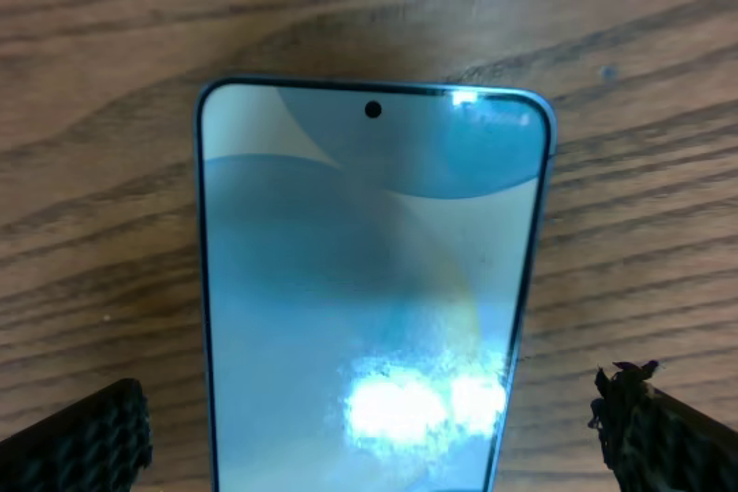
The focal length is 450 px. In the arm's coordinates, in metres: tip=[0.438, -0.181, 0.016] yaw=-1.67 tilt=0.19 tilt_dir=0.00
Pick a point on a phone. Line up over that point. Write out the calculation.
Phone: at (371, 182)
Going straight down, the gripper lands at: (359, 369)
Error right in the image ~ 0.001 m
Error up in the image ~ 0.046 m
Image right, in the arm's axes = (cos(yaw), sin(yaw)) = (cos(-1.67), sin(-1.67)) = (-0.099, -0.995)
Image up, in the arm's axes = (-sin(yaw), cos(yaw)) = (0.995, -0.099)
Move = error right * image right + error up * image up = 0.001 * (-0.099, -0.995) + 0.046 * (0.995, -0.099) = (0.046, -0.006) m
New position = tip + move = (0.438, -0.181) + (0.046, -0.006) = (0.484, -0.187) m
Distance to move = sqrt(0.046**2 + (-0.006)**2) = 0.046 m
Lined up already (within 0.02 m)? 0.046 >= 0.02, so no
